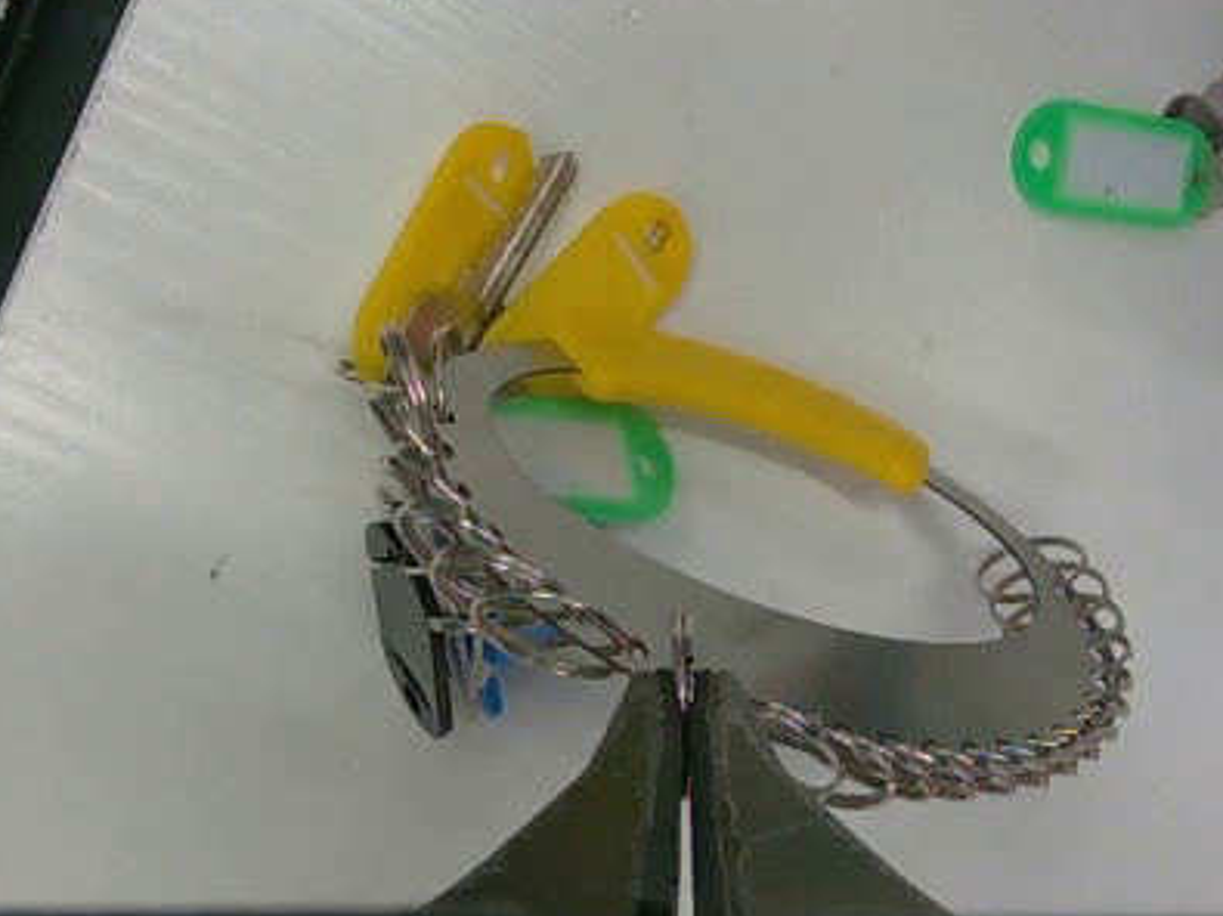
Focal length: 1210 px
Q1. What's the depth to the green tag located at column 1088, row 159 (m)?
A1. 0.244m.

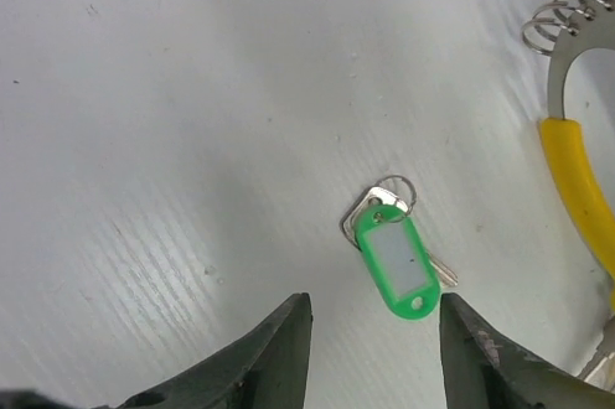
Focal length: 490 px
Q2. What's the depth to the green-tagged key located at column 388, row 238 (m)?
A2. 0.184m.

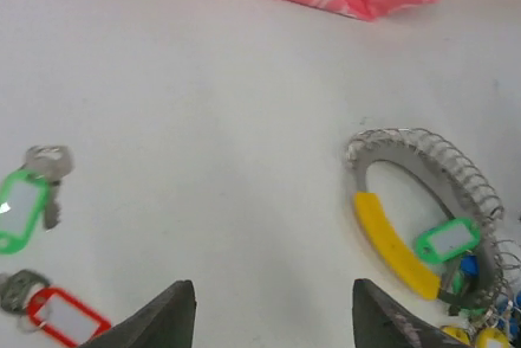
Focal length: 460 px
Q3. What's the depth to the red tag located at column 60, row 314 (m)?
A3. 0.238m.

